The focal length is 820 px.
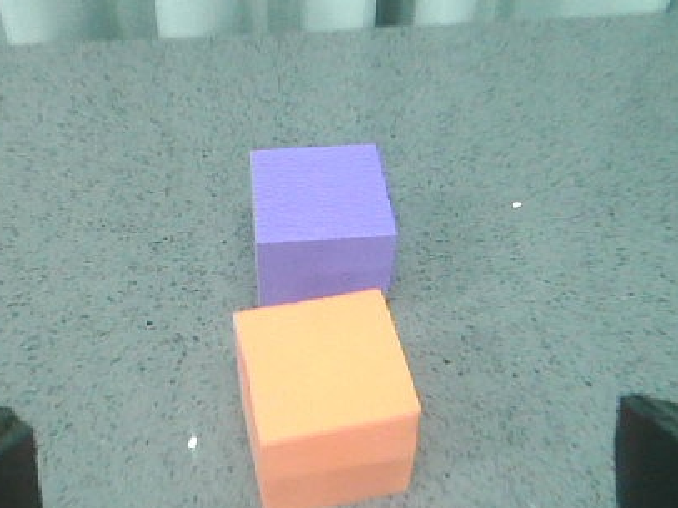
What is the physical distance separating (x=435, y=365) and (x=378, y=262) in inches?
2.26

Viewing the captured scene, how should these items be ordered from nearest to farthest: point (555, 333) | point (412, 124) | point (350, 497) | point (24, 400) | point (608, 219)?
point (350, 497), point (24, 400), point (555, 333), point (608, 219), point (412, 124)

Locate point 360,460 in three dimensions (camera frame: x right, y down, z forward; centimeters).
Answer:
(0.8, 7.6, 29.9)

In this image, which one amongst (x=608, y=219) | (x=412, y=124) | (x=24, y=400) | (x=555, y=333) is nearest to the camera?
(x=24, y=400)

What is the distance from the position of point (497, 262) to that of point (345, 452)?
165mm

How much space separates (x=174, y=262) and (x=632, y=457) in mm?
327

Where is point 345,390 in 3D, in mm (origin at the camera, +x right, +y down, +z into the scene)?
(2, 49, 291)

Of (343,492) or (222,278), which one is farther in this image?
(222,278)

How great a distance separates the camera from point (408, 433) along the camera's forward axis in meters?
0.29

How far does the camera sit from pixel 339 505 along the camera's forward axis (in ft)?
1.07

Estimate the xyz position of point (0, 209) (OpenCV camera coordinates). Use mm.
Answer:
(-176, -23, 428)

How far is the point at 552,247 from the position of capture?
1.414ft

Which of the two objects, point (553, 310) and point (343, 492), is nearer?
point (343, 492)

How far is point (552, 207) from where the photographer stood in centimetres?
45.1

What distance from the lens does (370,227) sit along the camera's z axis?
13.74 inches

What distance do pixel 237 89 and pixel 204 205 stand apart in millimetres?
103

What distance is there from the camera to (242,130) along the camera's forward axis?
48.1 centimetres

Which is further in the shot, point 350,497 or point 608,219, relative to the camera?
point 608,219

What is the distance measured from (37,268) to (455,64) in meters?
0.29

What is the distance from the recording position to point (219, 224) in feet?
1.41

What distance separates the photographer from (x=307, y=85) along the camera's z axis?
1.681ft

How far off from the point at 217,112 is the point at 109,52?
3.63 inches

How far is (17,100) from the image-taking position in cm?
48.8
